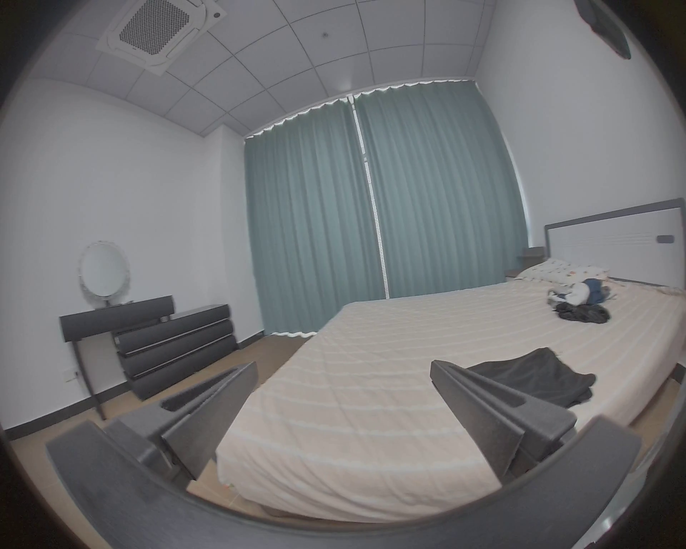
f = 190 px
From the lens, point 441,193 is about 168.5 cm away.
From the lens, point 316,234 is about 206.3 cm away.
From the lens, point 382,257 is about 190.4 cm away.
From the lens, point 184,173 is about 167.4 cm away.
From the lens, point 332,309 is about 209.4 cm away.
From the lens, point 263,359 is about 164.3 cm away.
